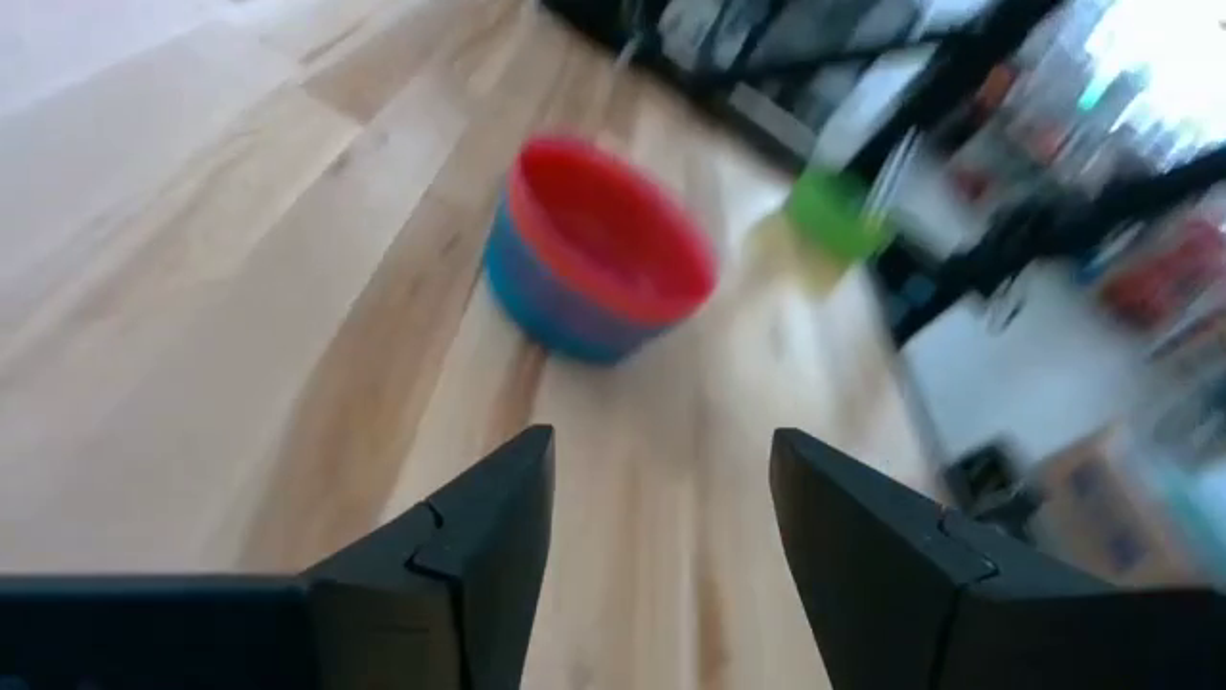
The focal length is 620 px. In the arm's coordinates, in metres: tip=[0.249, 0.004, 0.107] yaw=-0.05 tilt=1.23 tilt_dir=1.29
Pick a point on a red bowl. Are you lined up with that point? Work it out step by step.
Red bowl: pixel (615, 238)
Going straight down, the gripper lands: below the picture
Error right in the picture ≈ 0.052 m
Error up in the picture ≈ 0.248 m
Picture right, in the arm's axes = (cos(yaw), sin(yaw)) = (cos(-0.05), sin(-0.05)) = (0.999, -0.050)
Picture up, in the arm's axes = (-sin(yaw), cos(yaw)) = (0.050, 0.999)
Move = error right · picture right + error up · picture up = 0.052 · (0.999, -0.050) + 0.248 · (0.050, 0.999) = (0.064, 0.245) m
Target = tip + move = (0.249, 0.004) + (0.064, 0.245) = (0.313, 0.249) m
Length of the move = √(0.064² + 0.245²) = 0.253 m
Lined up (within 0.02 m)? 0.253 ≥ 0.02, so no
